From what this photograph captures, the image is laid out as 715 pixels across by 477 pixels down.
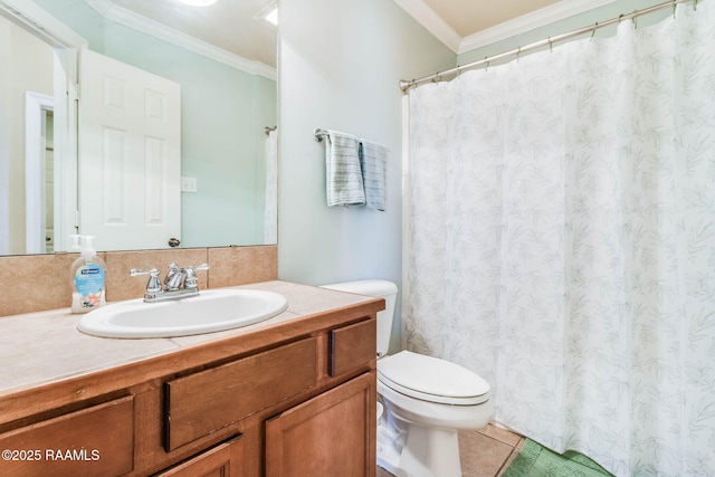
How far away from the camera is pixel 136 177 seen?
1.01m

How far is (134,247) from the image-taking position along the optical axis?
993mm

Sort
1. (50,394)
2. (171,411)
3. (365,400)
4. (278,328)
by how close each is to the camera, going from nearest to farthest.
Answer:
(50,394)
(171,411)
(278,328)
(365,400)

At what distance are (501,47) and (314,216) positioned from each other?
1845 millimetres

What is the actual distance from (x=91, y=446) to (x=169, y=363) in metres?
0.14

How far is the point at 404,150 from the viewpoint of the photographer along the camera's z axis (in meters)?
1.95

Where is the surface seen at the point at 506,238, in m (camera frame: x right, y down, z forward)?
(0.74, 0.00, 1.61)

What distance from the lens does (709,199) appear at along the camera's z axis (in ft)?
3.93

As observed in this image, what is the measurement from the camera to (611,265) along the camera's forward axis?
1375 millimetres

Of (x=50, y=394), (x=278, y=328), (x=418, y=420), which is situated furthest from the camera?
(x=418, y=420)

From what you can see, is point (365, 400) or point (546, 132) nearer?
point (365, 400)

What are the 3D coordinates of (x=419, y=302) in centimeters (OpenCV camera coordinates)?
(36, 37, 191)

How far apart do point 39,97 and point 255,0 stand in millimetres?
831

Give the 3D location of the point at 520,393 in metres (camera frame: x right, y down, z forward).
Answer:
(0.80, 0.76, 1.60)

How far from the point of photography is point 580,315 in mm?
1468

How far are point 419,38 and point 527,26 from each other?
2.38 feet

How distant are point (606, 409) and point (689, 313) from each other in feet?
1.73

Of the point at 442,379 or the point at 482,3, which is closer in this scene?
the point at 442,379

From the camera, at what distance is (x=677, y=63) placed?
1246 mm

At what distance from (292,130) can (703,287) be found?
5.54 feet

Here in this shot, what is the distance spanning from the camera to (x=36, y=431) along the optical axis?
43cm

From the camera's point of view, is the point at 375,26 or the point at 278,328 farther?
the point at 375,26

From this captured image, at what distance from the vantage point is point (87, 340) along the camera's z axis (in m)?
0.63
